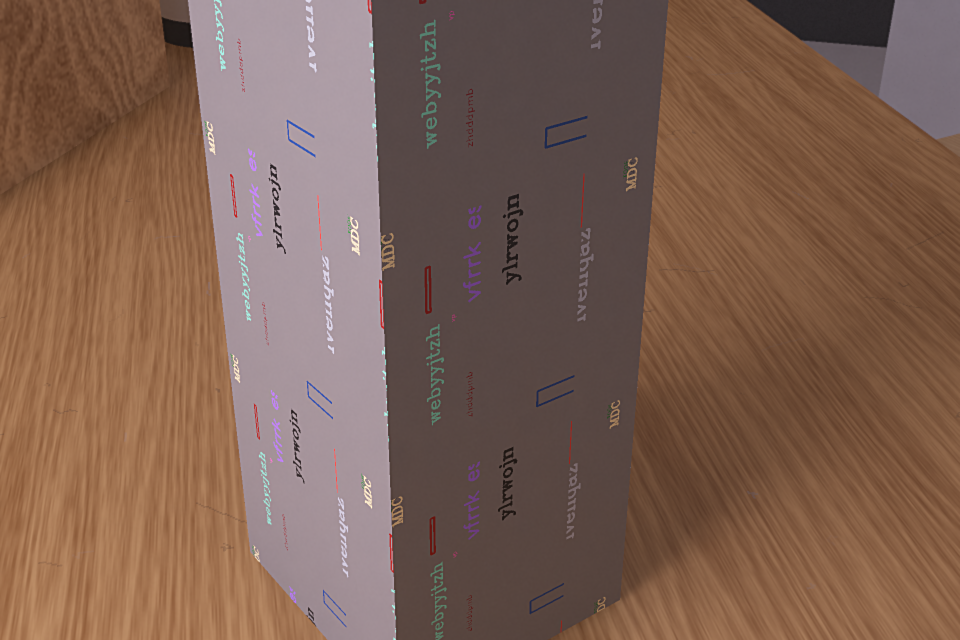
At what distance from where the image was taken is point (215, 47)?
0.867 feet

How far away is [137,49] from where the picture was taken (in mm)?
634

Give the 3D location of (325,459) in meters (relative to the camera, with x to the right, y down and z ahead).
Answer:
(-0.035, 0.031, 0.283)

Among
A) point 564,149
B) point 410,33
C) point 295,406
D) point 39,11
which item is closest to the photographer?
point 410,33

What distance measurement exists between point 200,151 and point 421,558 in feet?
1.200

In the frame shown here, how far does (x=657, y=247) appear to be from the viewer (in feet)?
1.670

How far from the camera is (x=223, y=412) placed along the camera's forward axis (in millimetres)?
405

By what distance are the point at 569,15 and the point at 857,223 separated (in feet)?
1.072

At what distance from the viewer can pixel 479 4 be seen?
222 mm

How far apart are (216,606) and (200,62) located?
0.467 feet

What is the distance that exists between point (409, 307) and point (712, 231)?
30.3cm

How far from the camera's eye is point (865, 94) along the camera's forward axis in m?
0.666

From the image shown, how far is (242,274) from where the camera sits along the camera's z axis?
29.0cm

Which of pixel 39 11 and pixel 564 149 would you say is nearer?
pixel 564 149

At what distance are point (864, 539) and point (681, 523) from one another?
2.01 inches

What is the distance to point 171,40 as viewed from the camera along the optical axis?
73.3cm

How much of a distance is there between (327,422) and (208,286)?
21.8cm

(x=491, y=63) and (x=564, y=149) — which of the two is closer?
(x=491, y=63)

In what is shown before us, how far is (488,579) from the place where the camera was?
0.958ft

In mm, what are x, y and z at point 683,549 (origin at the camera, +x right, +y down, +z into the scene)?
(57, 64, 348)

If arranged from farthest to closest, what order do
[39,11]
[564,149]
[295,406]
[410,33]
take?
[39,11] → [295,406] → [564,149] → [410,33]

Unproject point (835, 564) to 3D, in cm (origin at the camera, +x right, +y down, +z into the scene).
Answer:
(9.7, 6.7, 34.3)
